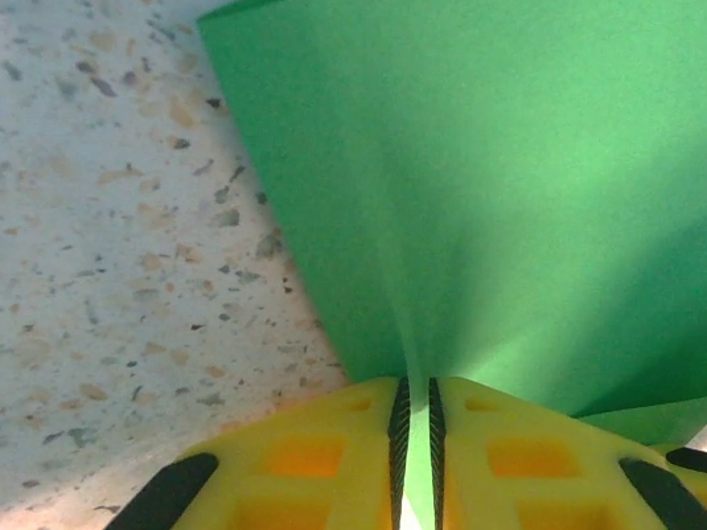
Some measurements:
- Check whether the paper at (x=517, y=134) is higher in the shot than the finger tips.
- Yes.
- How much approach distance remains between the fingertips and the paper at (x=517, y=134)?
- Roughly 0.008 m.
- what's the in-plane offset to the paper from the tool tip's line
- 0.015 m to the right, then 0.048 m up.
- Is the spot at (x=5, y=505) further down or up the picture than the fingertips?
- Down.
